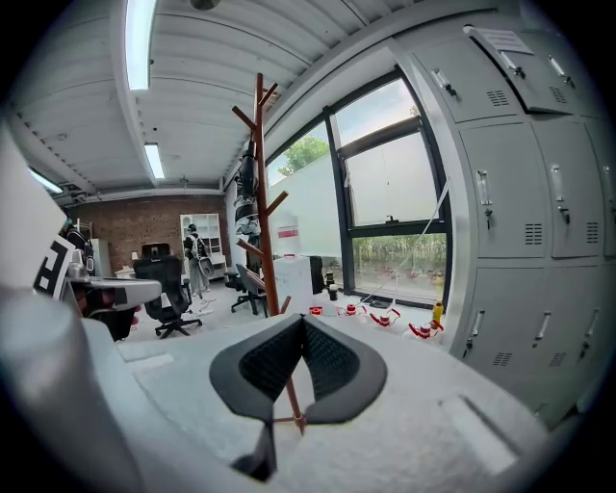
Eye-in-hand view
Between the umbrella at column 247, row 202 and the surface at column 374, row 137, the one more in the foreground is the umbrella at column 247, row 202.
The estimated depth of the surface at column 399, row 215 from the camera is 107.8 centimetres.
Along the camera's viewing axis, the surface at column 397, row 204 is 107.4 centimetres out.
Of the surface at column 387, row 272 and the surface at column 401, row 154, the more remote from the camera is the surface at column 387, row 272.
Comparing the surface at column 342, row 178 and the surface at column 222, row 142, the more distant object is the surface at column 222, row 142.
